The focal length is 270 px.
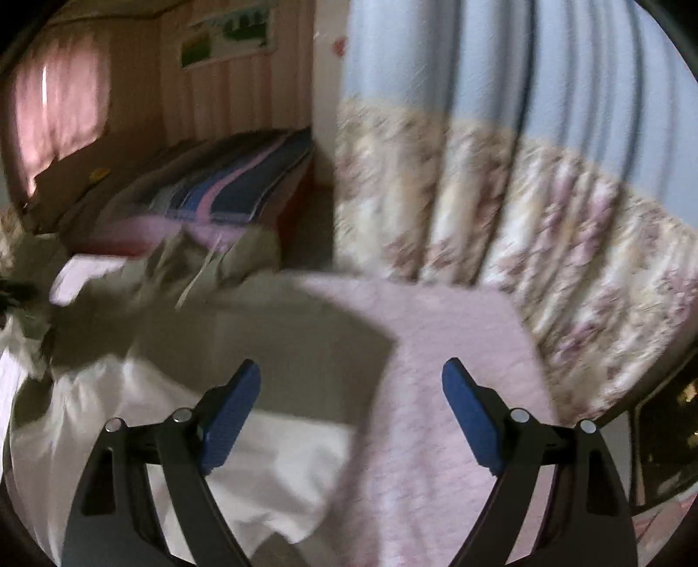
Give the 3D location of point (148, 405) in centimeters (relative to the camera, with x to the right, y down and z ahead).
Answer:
(-17.9, 10.6, 17.1)

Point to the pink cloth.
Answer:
(436, 371)

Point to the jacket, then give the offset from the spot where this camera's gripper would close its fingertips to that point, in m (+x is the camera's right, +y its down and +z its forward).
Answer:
(271, 349), offset (-0.075, 0.022, 0.109)

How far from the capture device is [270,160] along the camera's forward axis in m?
1.541

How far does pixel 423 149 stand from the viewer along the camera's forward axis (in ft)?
0.876

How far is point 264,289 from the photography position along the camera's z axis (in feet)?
0.994

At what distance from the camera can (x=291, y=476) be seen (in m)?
0.165

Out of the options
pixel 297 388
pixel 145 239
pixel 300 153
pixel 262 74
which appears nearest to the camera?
pixel 297 388

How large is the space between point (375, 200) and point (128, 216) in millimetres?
1544

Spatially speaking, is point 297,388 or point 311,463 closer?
point 311,463

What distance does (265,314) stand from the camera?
269 mm

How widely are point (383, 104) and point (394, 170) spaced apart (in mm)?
81

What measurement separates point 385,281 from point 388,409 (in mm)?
195

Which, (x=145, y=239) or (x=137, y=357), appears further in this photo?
(x=145, y=239)

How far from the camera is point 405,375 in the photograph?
0.883 feet

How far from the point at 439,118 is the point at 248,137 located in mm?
2617

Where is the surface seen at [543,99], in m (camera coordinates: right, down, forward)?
(0.236, -0.229, 0.200)

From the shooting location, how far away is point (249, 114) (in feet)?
7.958

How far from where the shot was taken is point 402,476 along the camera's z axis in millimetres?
188
